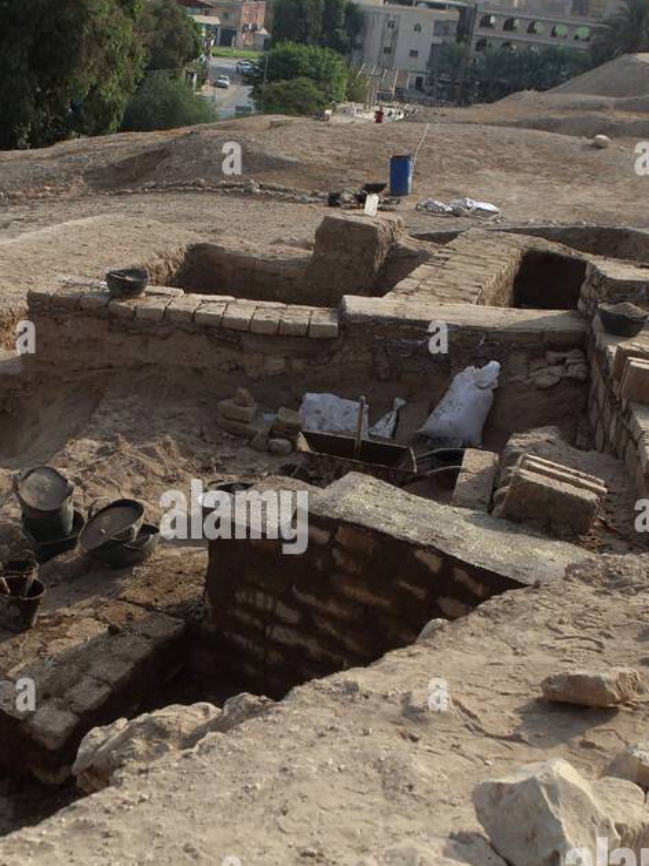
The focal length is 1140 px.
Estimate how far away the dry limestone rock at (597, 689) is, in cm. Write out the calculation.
Edge pixels: (540, 690), (641, 689)
Real size: about 33.2 cm
Apparent size = sqrt((641 - 540)^2 + (690 - 689)^2) = 101 px
Distance = focal length * real size / apparent size = 1140 * 33.2 / 101 = 374.7 cm
